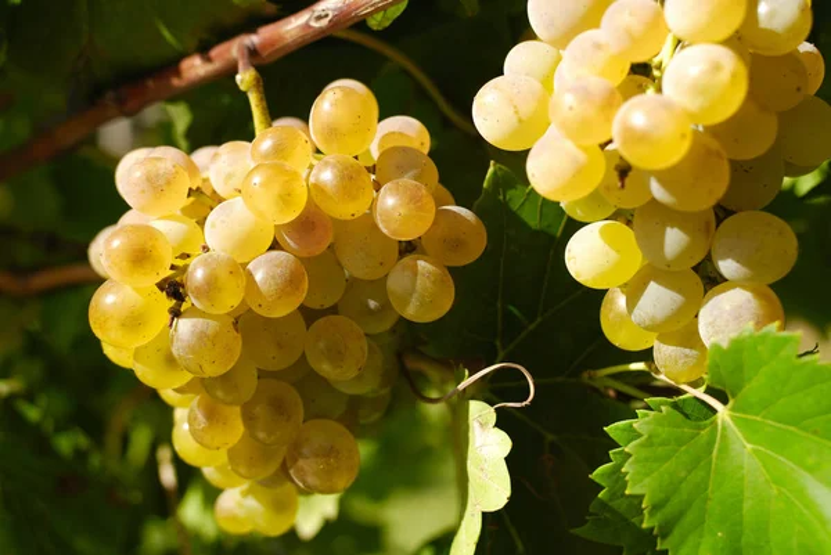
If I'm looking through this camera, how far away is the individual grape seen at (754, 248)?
28.5 centimetres
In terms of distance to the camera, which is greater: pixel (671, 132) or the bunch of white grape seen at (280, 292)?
the bunch of white grape seen at (280, 292)
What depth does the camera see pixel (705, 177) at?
27.4 centimetres
